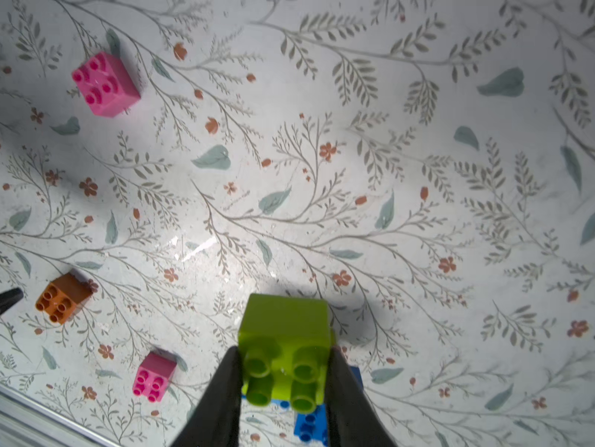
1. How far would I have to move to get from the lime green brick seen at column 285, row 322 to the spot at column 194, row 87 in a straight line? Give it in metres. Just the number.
0.19
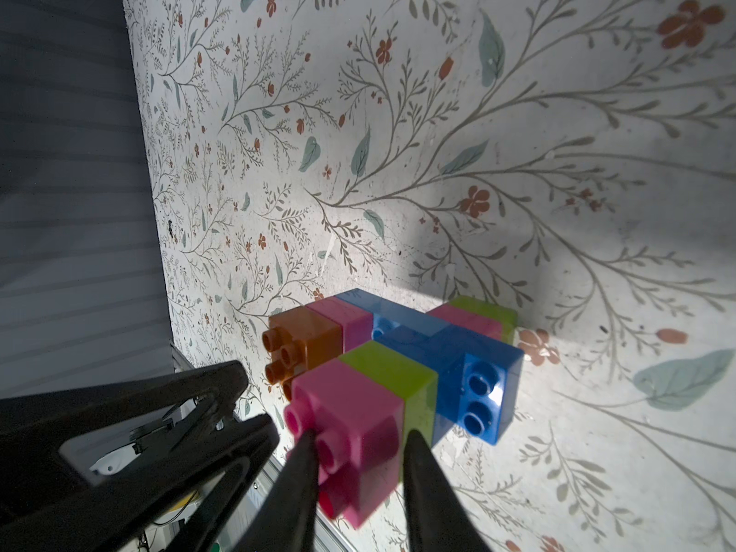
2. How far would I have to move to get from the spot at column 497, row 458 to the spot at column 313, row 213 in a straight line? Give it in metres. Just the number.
0.21
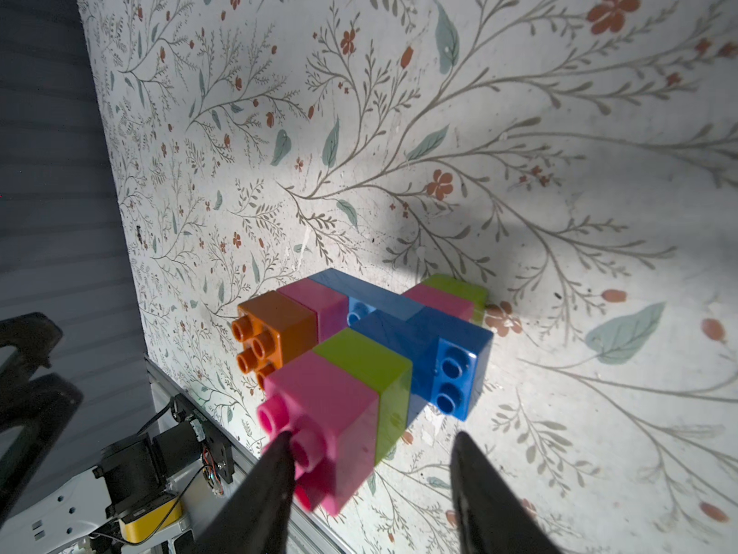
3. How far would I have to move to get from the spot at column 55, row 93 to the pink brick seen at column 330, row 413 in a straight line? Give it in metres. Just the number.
0.78
